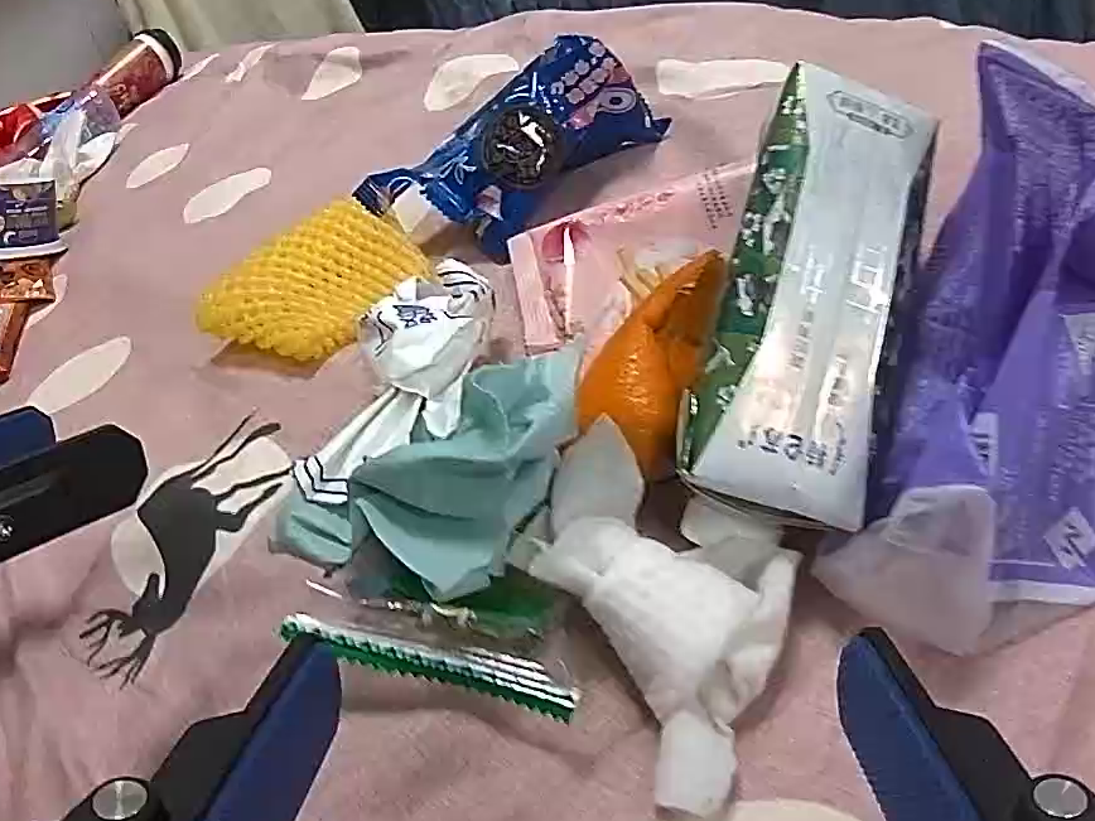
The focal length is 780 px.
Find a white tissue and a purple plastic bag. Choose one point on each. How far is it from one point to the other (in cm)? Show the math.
White tissue: at (696, 627), depth: about 16.5 cm
Purple plastic bag: at (1075, 245), depth: about 14.7 cm
Offset across the image: about 12.1 cm
Depth offset = 16.5 - 14.7 = 1.8 cm
Straight-line distance = sqrt(offset across the image^2 + depth offset^2) = sqrt(12.1^2 + 1.8^2) = 12.2 cm
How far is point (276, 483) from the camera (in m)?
0.231
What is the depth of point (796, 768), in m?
0.158
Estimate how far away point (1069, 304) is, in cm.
14.9
